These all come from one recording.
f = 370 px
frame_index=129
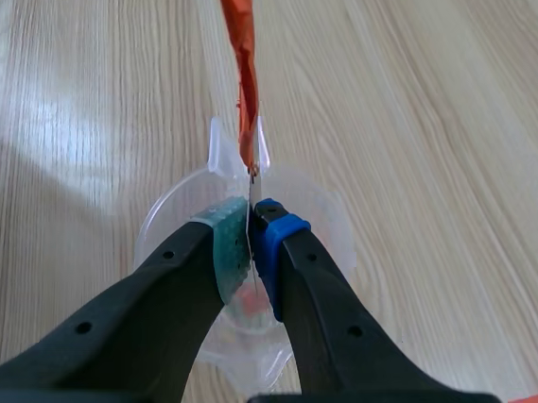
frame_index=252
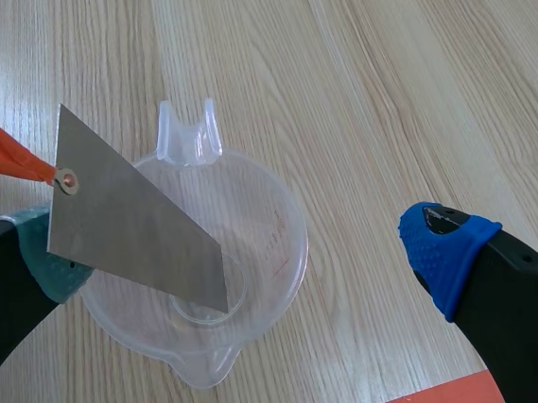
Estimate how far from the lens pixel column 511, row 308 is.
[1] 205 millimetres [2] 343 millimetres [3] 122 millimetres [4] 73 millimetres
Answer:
4
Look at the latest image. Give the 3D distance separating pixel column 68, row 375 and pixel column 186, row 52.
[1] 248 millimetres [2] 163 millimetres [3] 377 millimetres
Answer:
1
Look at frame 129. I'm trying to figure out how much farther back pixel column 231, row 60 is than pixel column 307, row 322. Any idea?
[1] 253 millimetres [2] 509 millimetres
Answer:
1
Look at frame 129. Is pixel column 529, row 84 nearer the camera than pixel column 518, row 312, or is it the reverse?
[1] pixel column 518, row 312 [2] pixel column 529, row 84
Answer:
1
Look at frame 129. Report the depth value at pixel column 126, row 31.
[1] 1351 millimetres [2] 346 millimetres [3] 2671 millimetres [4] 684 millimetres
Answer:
2
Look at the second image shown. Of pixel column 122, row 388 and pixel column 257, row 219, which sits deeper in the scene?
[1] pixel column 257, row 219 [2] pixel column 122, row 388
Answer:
1
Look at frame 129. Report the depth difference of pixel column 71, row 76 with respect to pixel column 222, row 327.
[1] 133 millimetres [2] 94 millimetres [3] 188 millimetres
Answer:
2
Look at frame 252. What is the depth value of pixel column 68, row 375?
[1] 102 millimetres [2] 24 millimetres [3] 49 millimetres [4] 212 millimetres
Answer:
4
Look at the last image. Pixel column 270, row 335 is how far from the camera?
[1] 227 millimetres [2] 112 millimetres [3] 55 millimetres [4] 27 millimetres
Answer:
1
